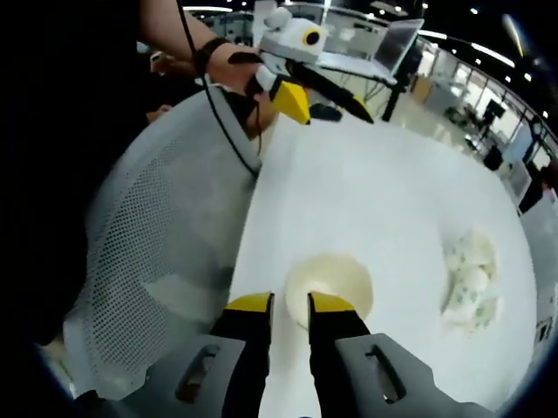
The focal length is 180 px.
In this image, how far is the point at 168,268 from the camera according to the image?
0.17 metres

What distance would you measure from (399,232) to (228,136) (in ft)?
1.03

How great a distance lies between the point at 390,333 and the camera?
7.00 inches

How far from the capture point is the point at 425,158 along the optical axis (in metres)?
0.41

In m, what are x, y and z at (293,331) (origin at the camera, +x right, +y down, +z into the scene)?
(0.006, 0.139, 0.183)

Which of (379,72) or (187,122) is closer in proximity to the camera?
(187,122)

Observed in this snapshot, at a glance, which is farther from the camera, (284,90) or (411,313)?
(411,313)

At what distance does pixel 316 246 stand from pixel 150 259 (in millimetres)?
207

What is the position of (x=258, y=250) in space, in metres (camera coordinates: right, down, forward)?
(-0.039, 0.051, 0.240)

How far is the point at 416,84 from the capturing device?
2.99 meters

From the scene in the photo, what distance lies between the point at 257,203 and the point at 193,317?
0.19 metres

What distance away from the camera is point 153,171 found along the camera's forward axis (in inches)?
6.22

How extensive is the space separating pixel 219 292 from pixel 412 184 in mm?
422

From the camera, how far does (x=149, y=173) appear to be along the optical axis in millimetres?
153

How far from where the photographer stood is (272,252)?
0.24m

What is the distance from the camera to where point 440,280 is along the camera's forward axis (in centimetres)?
21.7

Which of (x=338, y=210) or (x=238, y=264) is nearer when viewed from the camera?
(x=238, y=264)
